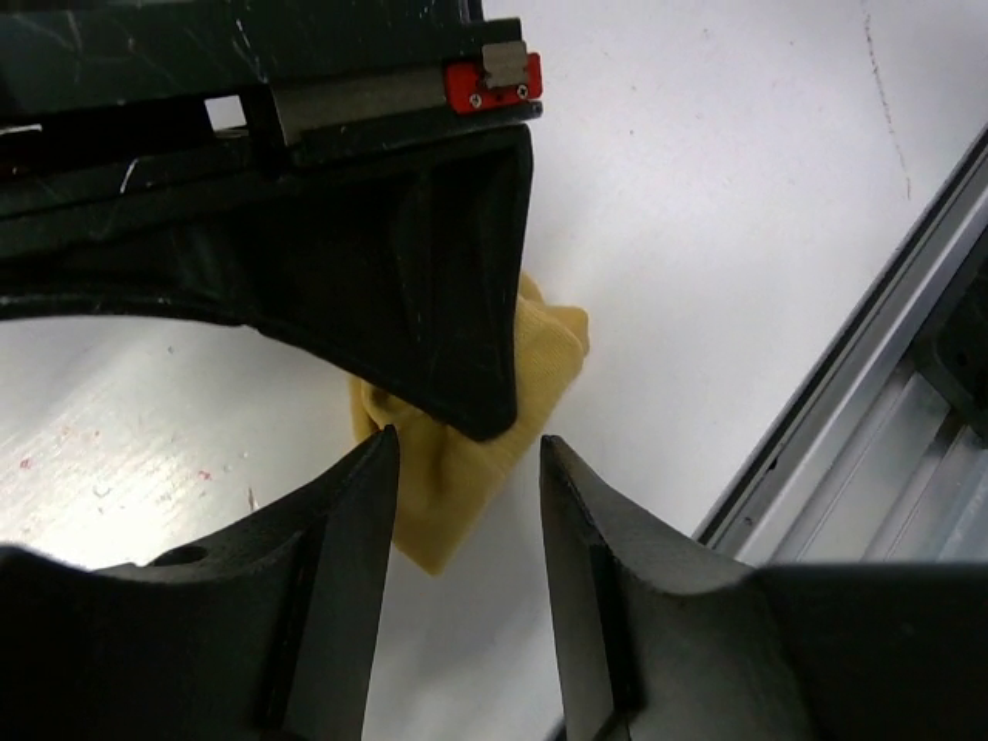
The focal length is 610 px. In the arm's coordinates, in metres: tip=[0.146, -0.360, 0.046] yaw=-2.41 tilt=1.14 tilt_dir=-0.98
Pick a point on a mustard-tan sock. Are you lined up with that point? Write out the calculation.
Mustard-tan sock: pixel (448, 500)
Spot straight below the gripper: (449, 454)
Error right in the picture ≈ 0.001 m
Error up in the picture ≈ -0.013 m
Picture right, in the arm's axes = (cos(yaw), sin(yaw)) = (cos(-2.41), sin(-2.41)) = (-0.744, -0.668)
Picture up, in the arm's axes = (-sin(yaw), cos(yaw)) = (0.668, -0.744)
Move = error right × picture right + error up × picture up = 0.001 × (-0.744, -0.668) + (-0.013) × (0.668, -0.744) = (-0.009, 0.009) m
Target = tip + move = (0.146, -0.360) + (-0.009, 0.009) = (0.137, -0.351) m
Length of the move = √((-0.009)² + 0.009²) = 0.013 m
Lined up (within 0.02 m)? 0.013 < 0.02, so yes
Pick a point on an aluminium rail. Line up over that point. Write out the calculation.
Aluminium rail: pixel (871, 439)
Spot straight below the gripper: (449, 454)
Error right in the picture ≈ 0.164 m
Error up in the picture ≈ 0.012 m
Picture right, in the arm's axes = (cos(yaw), sin(yaw)) = (cos(-2.41), sin(-2.41)) = (-0.744, -0.668)
Picture up, in the arm's axes = (-sin(yaw), cos(yaw)) = (0.668, -0.744)
Move = error right × picture right + error up × picture up = 0.164 × (-0.744, -0.668) + 0.012 × (0.668, -0.744) = (-0.114, -0.118) m
Target = tip + move = (0.146, -0.360) + (-0.114, -0.118) = (0.032, -0.478) m
Length of the move = √((-0.114)² + (-0.118)²) = 0.164 m
Lined up before moving (within 0.02 m)? 0.164 ≥ 0.02, so no
